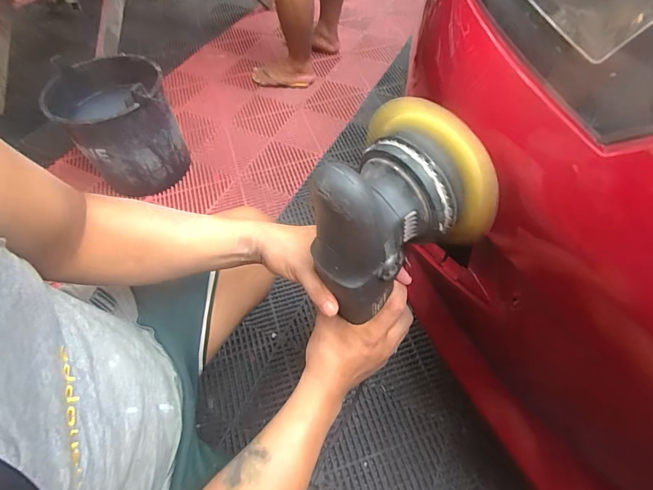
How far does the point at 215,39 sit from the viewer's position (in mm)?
1724

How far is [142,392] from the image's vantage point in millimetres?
385

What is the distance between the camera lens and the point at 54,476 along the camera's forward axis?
0.810 ft

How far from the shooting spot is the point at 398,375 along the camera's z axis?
0.792m

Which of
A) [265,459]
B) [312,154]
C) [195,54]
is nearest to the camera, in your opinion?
[265,459]

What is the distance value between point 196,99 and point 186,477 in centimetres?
139.1

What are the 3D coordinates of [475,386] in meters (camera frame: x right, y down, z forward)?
(0.223, 0.211, 0.552)

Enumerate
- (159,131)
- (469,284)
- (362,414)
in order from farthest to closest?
(159,131)
(362,414)
(469,284)

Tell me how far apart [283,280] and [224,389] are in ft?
0.948

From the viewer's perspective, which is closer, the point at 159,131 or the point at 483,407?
the point at 483,407

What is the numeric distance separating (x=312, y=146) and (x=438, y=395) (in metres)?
0.838

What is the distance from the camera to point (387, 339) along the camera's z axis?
41.1 centimetres

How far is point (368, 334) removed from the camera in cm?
40.6

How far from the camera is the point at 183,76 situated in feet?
5.101

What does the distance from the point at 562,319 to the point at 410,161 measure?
10.46 inches

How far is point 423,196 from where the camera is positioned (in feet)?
1.024

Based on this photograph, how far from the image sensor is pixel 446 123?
30.4 centimetres

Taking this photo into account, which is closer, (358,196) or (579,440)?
(358,196)

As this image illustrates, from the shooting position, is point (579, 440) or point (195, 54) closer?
point (579, 440)

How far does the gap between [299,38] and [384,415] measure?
4.070 ft

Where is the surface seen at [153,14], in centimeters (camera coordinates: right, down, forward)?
(-87.8, -117.0, 187.7)

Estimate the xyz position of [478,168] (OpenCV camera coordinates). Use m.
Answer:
(0.127, -0.064, 0.308)

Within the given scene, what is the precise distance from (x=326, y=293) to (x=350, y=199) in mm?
132
